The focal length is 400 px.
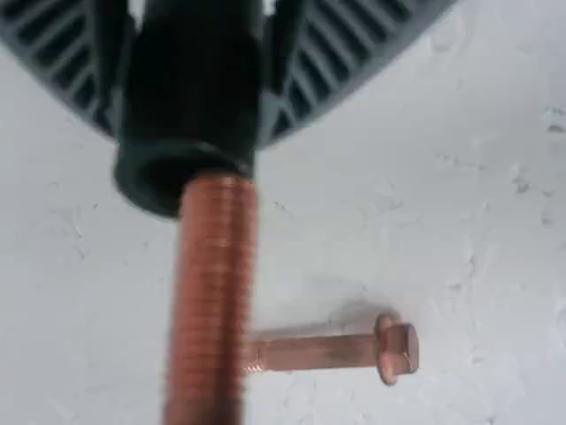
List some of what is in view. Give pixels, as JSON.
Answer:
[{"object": "white board", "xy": [460, 177]}, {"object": "black sleeve", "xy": [186, 133]}, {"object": "loose bolt", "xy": [336, 350]}, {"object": "held bolt", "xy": [209, 301]}]

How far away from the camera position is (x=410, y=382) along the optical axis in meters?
0.207

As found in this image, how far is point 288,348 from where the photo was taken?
211 millimetres

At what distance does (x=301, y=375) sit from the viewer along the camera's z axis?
0.691 feet

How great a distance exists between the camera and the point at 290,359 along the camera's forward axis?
8.24 inches

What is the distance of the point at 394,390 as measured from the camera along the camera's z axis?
0.675ft
